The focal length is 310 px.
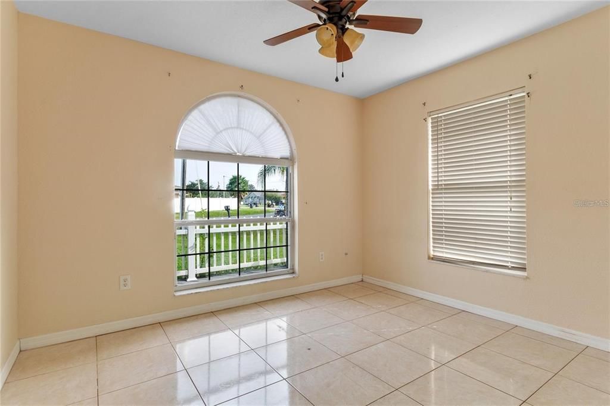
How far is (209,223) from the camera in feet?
10.8

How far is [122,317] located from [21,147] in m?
1.57

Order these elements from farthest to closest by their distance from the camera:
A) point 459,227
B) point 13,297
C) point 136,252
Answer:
point 459,227 > point 136,252 > point 13,297

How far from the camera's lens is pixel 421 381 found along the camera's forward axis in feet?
6.42

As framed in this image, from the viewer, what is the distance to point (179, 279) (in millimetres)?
3213

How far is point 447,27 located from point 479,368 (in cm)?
261

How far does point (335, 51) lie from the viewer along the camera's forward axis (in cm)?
216

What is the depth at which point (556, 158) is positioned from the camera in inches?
101

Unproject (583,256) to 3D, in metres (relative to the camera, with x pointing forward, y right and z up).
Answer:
(2.44, 2.19, -0.42)

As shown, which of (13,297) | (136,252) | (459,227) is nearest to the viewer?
(13,297)

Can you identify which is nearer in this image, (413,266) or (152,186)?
(152,186)

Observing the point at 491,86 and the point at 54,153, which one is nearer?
the point at 54,153

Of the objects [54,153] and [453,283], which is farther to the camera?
[453,283]

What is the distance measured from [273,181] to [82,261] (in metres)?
2.03

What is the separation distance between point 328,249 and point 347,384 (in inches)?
88.0

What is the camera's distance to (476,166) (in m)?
3.14

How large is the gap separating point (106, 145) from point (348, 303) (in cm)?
282

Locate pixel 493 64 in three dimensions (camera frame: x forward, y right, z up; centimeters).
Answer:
(297, 181, 133)

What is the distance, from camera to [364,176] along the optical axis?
4.44m

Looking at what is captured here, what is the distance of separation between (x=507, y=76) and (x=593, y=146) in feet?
3.09

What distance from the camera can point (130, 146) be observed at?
278cm

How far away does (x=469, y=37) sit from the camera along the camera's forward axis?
8.94ft

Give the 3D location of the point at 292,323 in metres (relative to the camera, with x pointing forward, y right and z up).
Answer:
(2.88, -0.12, -1.12)
